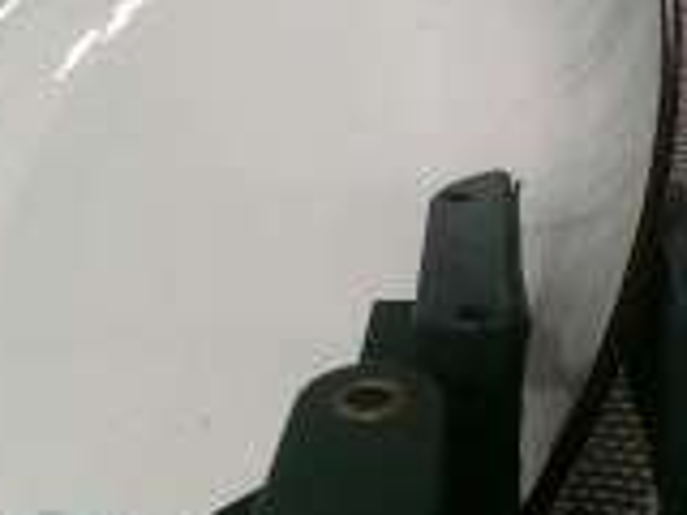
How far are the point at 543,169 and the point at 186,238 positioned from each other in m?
0.08

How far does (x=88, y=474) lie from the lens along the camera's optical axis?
163 mm

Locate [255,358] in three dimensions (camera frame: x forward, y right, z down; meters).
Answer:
(0.156, -0.013, 0.016)

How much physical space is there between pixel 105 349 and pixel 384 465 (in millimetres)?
121

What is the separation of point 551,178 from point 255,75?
0.08 meters

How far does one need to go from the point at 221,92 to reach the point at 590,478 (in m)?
0.10

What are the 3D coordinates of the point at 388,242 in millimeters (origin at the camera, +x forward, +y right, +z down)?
(143, 7, -2)

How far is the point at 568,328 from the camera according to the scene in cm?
9.4

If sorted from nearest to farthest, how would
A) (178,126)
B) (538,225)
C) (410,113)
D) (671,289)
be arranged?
(671,289) → (538,225) → (410,113) → (178,126)

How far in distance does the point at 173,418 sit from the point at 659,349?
97mm

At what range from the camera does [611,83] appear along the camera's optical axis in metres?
0.10

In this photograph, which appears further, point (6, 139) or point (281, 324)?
point (6, 139)

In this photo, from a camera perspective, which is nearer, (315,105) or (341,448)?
(341,448)

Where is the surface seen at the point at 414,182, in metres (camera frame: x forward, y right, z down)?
(0.142, 0.011, -0.011)

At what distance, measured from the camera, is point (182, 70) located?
182 mm

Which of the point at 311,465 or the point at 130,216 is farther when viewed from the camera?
the point at 130,216

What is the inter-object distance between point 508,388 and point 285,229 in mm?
91

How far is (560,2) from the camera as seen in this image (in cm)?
11.3

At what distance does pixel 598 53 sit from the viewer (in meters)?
0.10

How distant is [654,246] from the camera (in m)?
0.08

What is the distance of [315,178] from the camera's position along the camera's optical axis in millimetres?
159

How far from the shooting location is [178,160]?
0.18 m

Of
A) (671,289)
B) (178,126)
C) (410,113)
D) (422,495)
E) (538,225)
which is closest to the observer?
(422,495)
